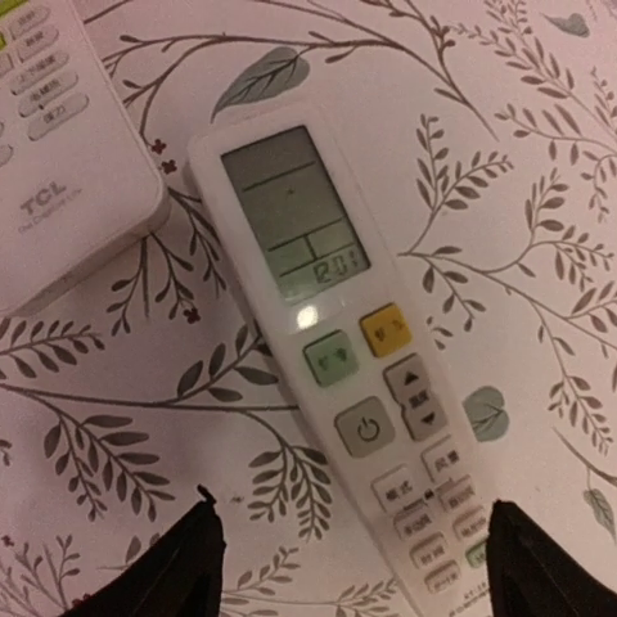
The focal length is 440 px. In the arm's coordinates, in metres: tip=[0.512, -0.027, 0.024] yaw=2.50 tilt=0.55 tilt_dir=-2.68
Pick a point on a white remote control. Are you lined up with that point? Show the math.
White remote control: pixel (332, 347)
Spot straight below the gripper: (334, 491)
Error right in the picture ≈ -0.001 m
Error up in the picture ≈ 0.041 m
Picture right, in the arm's axes = (cos(yaw), sin(yaw)) = (cos(2.50), sin(2.50)) = (-0.801, 0.598)
Picture up, in the arm's axes = (-sin(yaw), cos(yaw)) = (-0.598, -0.801)
Move = error right * picture right + error up * picture up = -0.001 * (-0.801, 0.598) + 0.041 * (-0.598, -0.801) = (-0.024, -0.033) m
Goal = tip + move = (0.512, -0.027) + (-0.024, -0.033) = (0.488, -0.060) m
Distance to move = sqrt((-0.024)^2 + (-0.033)^2) = 0.041 m
Lined up (within 0.02 m)? 0.041 >= 0.02, so no
